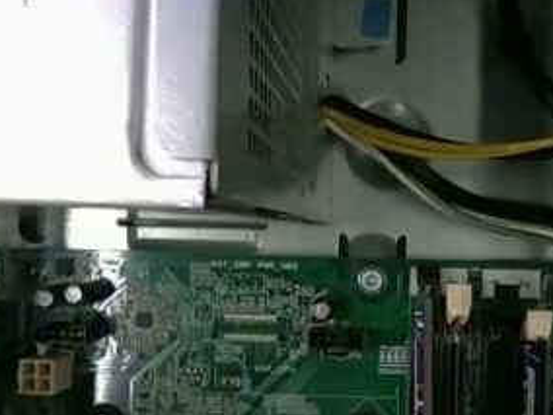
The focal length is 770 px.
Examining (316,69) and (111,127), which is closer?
(111,127)

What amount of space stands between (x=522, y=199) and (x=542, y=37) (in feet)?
0.159

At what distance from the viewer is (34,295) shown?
230 mm

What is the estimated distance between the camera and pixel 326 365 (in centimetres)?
21.8

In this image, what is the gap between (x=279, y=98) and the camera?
0.128 meters

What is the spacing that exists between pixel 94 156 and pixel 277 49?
0.167ft

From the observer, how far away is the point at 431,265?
0.702 ft

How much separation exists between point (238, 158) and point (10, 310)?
160 millimetres

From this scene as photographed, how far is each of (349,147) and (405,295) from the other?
47mm

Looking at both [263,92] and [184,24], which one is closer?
[184,24]

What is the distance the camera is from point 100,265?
230 mm

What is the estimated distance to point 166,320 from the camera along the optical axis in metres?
0.225

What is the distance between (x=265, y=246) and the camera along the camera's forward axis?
0.746ft

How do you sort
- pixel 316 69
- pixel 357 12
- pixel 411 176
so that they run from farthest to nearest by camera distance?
pixel 357 12 → pixel 411 176 → pixel 316 69

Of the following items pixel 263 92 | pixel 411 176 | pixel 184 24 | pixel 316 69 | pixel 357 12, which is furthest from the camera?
pixel 357 12

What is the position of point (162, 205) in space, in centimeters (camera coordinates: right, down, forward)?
(-1.1, 0.0, 8.1)

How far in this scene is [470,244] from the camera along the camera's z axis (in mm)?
220

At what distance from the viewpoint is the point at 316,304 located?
0.217 metres

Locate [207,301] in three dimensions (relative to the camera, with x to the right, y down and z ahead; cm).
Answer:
(-1.9, 2.7, 22.4)

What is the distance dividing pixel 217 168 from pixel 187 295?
14.8 centimetres

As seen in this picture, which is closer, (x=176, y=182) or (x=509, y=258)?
(x=176, y=182)

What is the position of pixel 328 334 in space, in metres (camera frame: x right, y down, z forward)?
(0.015, 0.036, 0.217)

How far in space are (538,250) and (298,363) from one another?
0.076m
